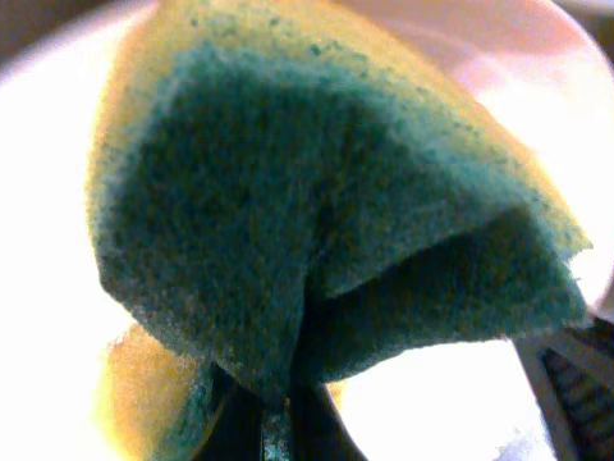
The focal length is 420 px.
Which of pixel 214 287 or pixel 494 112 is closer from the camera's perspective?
pixel 214 287

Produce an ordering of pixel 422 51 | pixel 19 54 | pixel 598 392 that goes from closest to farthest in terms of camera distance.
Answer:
pixel 19 54
pixel 422 51
pixel 598 392

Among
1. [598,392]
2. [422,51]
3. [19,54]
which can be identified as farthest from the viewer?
[598,392]

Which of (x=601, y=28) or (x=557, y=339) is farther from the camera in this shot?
(x=557, y=339)

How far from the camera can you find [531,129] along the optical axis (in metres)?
0.12

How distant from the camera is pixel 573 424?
131 millimetres

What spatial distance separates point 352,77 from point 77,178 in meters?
0.06

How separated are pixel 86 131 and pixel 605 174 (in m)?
0.16

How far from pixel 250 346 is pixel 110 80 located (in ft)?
0.19

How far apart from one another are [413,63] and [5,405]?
126 millimetres

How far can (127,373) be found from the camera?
102 millimetres

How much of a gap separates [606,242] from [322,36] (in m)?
0.15

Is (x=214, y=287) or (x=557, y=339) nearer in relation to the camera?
(x=214, y=287)

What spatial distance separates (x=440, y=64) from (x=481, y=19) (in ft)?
0.04

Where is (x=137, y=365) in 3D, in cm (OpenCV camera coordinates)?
(-4.2, 3.4, 10.1)

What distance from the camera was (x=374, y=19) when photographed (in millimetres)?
87

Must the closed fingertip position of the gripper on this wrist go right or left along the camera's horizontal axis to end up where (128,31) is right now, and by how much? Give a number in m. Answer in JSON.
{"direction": "left", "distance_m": 0.025}

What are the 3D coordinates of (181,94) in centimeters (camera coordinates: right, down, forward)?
(-2.3, -2.5, 7.4)

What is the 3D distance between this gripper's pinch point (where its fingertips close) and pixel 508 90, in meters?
0.09

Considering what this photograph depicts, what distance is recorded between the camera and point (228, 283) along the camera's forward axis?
85 mm

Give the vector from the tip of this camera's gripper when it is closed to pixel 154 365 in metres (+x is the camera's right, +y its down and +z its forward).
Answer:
(-0.031, -0.001, 0.004)

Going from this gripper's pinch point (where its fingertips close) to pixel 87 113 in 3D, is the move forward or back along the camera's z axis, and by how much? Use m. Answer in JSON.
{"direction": "back", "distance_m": 0.021}

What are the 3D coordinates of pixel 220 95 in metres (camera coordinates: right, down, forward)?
(-0.016, -0.025, 0.076)

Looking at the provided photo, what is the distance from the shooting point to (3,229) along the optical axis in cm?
7.7

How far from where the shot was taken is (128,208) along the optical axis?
0.08 meters

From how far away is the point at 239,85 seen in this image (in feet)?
0.25

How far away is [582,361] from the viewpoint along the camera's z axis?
130mm
